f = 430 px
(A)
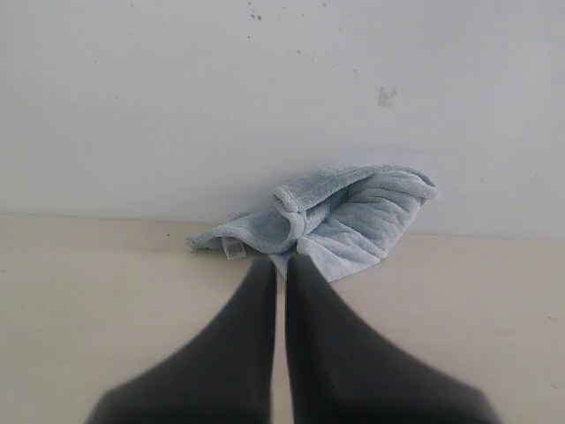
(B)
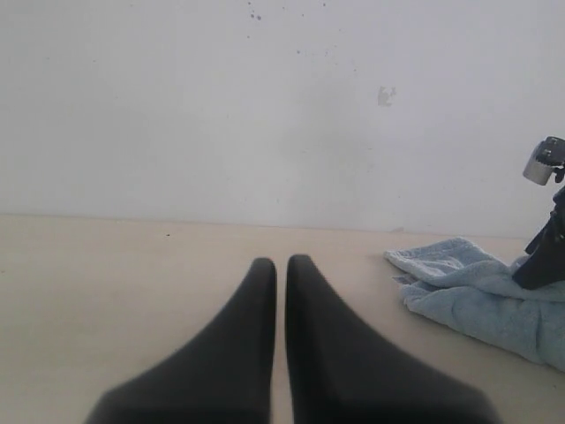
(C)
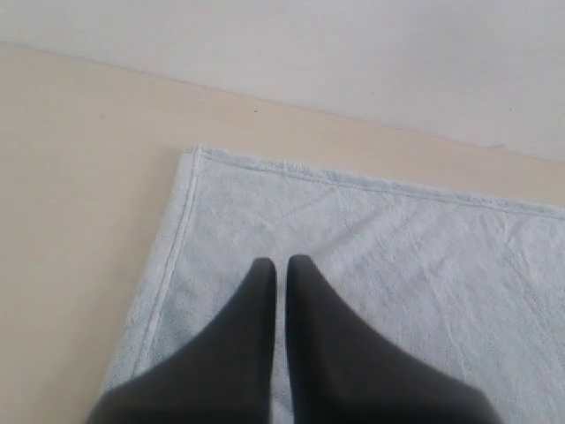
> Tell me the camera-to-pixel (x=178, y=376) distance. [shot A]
6.1 cm
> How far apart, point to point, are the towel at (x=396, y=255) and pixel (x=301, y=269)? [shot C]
33.0 cm
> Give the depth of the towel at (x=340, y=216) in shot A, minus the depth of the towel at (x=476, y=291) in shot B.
13.9 cm
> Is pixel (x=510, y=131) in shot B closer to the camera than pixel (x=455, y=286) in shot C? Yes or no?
no
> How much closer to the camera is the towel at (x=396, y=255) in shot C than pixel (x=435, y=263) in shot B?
18.3 cm
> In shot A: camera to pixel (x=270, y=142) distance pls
64.3 cm
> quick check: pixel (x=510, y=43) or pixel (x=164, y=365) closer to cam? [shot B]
pixel (x=164, y=365)
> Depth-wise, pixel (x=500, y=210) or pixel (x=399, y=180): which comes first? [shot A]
pixel (x=399, y=180)
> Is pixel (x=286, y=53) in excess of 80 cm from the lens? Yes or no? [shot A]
no
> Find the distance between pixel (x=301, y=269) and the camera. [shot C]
10.8 cm
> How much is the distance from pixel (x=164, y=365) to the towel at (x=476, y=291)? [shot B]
46.8 cm
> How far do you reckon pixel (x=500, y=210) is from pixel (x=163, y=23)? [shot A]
59.3 cm
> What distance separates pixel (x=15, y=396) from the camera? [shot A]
34.8 cm
